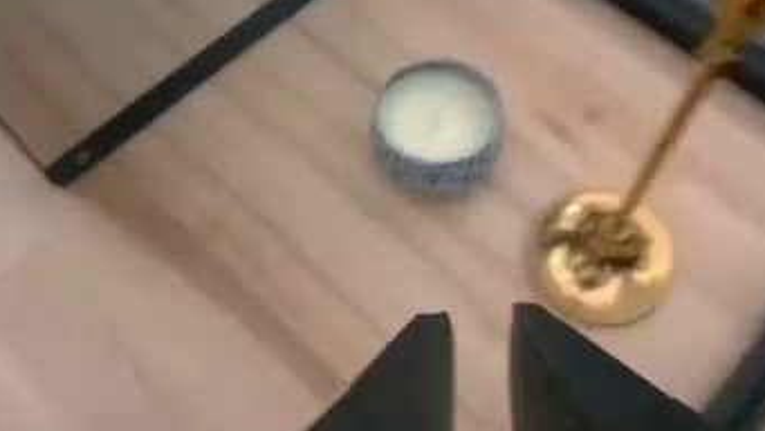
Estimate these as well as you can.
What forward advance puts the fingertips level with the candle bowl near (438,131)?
23.2 cm
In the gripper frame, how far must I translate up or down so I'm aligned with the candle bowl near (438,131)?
2.8 cm down
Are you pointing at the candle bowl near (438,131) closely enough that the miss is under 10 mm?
no
